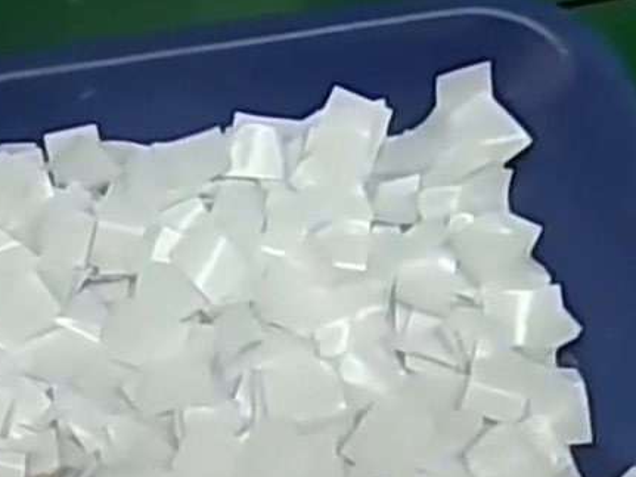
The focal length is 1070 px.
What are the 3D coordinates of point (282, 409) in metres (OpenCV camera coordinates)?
(-0.009, 0.043, 0.269)

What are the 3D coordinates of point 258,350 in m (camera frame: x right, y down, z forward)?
(-0.015, 0.029, 0.273)

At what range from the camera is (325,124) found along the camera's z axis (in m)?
0.307

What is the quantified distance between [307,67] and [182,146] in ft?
0.135

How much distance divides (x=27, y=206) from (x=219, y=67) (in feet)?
0.216

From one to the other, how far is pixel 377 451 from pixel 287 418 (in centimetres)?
2.3

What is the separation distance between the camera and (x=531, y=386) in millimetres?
284

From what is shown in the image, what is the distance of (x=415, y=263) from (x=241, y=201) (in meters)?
0.050

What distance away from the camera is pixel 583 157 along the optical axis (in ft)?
0.998

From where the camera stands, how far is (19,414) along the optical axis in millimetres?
261

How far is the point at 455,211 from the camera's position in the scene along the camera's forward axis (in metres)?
0.304

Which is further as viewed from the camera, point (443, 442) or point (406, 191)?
point (406, 191)

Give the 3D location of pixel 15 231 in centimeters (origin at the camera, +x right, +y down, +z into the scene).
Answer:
(-8.3, -0.2, 28.5)

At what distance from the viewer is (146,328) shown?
279mm

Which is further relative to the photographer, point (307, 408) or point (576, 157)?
point (576, 157)

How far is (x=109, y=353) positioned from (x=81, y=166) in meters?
0.057

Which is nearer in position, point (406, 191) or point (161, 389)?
point (161, 389)

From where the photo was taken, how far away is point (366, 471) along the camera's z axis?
10.51 inches

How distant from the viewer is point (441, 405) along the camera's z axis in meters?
0.278

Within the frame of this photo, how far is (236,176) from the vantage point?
0.300 m

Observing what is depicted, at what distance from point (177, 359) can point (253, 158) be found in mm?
63
